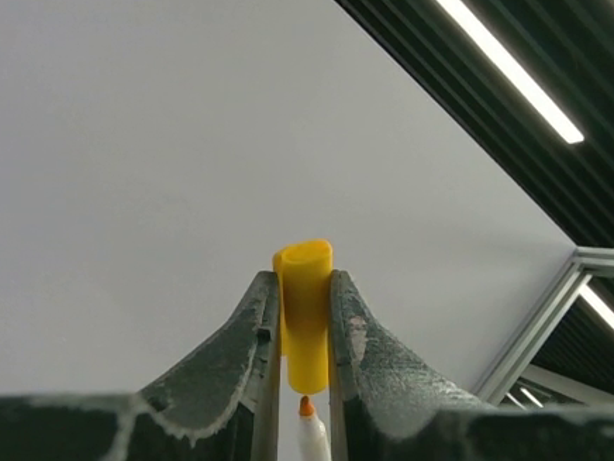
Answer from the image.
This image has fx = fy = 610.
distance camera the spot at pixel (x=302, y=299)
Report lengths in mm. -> 145 mm.
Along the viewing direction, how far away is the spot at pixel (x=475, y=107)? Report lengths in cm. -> 298.8 cm.
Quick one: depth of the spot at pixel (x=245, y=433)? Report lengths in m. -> 0.070 m.
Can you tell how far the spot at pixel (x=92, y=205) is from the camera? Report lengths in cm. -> 75.6 cm.
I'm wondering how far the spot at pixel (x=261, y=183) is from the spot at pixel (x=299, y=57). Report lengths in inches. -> 7.1 in.
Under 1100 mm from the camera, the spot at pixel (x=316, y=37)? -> Yes.
